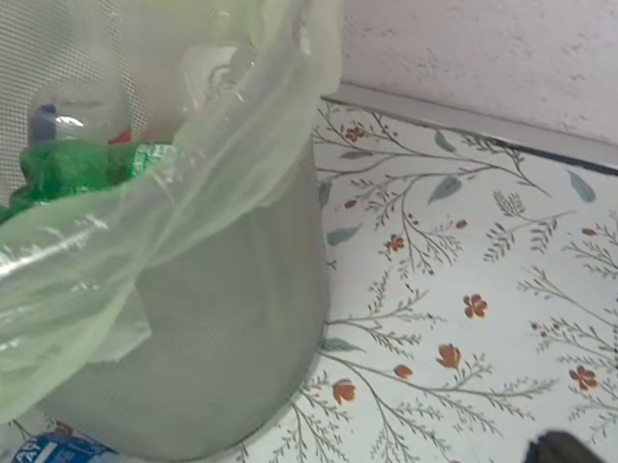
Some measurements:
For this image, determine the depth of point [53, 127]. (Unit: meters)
About 0.391 m

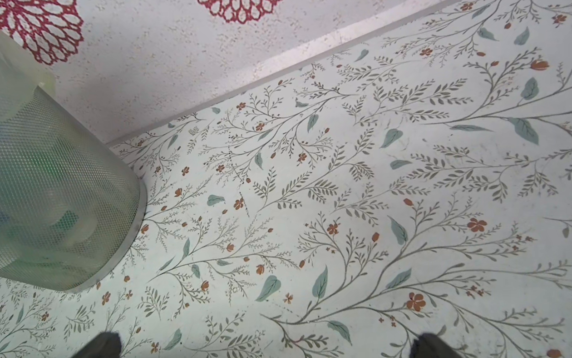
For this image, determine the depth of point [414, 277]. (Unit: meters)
About 0.301 m

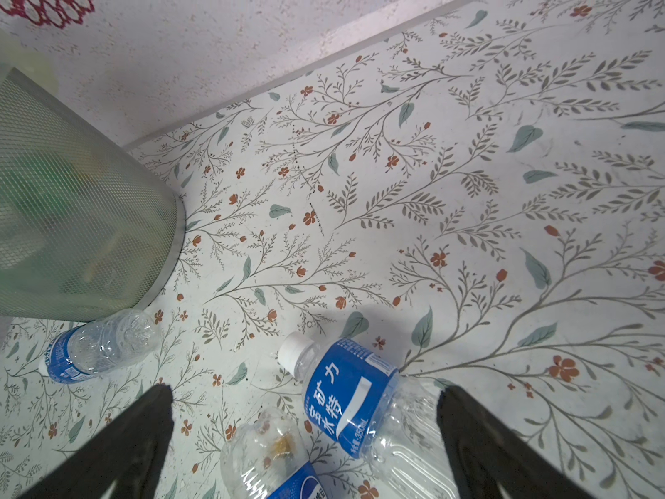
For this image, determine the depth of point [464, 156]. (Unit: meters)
About 0.289 m

